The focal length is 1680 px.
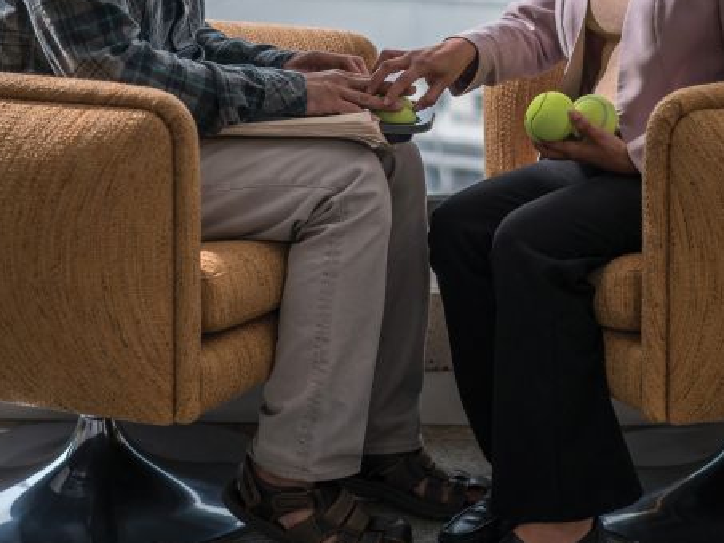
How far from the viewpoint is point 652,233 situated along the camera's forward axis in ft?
6.96

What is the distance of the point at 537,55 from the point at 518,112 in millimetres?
137

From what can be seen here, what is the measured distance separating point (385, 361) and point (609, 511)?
426 millimetres

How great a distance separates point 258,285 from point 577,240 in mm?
438

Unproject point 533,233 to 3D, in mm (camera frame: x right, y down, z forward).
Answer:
(231, -51, 2260)

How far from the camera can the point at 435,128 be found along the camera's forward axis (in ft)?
11.3

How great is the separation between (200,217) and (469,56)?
0.61m

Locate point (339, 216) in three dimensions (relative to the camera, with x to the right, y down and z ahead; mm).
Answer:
(-31, -77, 2328)

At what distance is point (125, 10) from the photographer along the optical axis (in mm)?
2243

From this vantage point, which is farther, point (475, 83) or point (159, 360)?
point (475, 83)

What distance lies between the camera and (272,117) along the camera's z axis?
238 cm

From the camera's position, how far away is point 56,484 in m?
2.60

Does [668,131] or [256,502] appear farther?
[256,502]

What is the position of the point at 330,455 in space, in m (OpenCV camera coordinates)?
(-0.04, 0.26, 2.38)

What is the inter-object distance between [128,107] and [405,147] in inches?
23.0

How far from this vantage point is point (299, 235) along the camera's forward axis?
2.35 m

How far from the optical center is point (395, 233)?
99.9 inches

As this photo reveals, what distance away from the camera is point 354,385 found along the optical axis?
236 cm

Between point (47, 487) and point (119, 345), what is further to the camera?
point (47, 487)

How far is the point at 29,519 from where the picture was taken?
253 cm

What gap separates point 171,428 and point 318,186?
2.45ft
